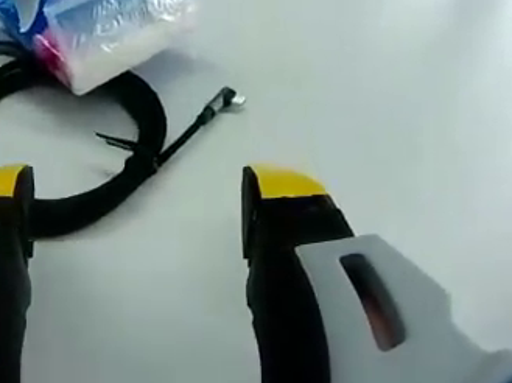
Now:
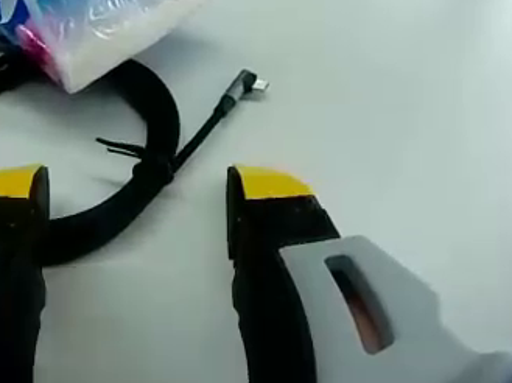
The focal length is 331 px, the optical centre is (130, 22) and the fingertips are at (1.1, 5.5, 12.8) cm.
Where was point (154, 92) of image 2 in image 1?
[146, 99]
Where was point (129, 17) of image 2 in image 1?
[130, 35]
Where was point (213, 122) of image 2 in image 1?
[195, 128]
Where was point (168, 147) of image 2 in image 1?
[155, 145]
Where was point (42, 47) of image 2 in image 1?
[56, 55]
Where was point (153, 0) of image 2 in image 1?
[151, 22]
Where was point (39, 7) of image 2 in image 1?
[57, 21]
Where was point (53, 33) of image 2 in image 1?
[67, 44]
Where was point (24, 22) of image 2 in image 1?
[41, 32]
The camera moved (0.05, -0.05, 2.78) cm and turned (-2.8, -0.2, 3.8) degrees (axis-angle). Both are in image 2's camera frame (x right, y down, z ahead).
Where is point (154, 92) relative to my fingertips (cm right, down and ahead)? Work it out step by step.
In image 1: (146, 99)
Lens distortion: small
Without the rotation = (146, 99) rotated by (2.8, 0.2, -3.8) degrees = (151, 81)
Parallax in y = 81 − 92 = -11 px
Pixels from centre = 81 − 22 = 59 px
Depth = (focal length × move down − pixels from centre × move ahead) / parallax = (331 × (-0.05) − 59 × 2.78) / (-11) = (-16.55 − 164.02) / (-11) = -180.57 / (-11) = 16.4 cm
Right of the camera ≈ 1.3 cm
Down from the camera ≈ 3.6 cm
From the fingertips = (right, down, depth) − fingertips = (1.3, 3.6, 16.4) − (1.1, 5.5, 12.8) = (0.2, -1.9, 3.6) cm
If I closed now, would that point be between the fingertips? no
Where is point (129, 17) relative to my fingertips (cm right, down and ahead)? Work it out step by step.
In image 1: (130, 35)
Lens distortion: small
Without the rotation = (130, 35) rotated by (2.8, 0.2, -3.8) degrees = (131, 19)
Parallax in x = 131 − 129 = 2 px, too small to triangulate
Depth by eye ≈ 15.5 cm
Right of the camera = (x − centre x) × depth / focal length = (129 − 130) × 15.5 / 331 = 0.0 cm
Down from the camera = (y − centre y) × depth / focal length = (17 − 22) × 15.5 / 331 = -0.2 cm
From the fingertips = (right, down, depth) − fingertips = (0.0, -0.2, 15.5) − (1.1, 5.5, 12.8) = (-1.1, -5.7, 2.7) cm
If I closed now, would that point be between the fingertips? no
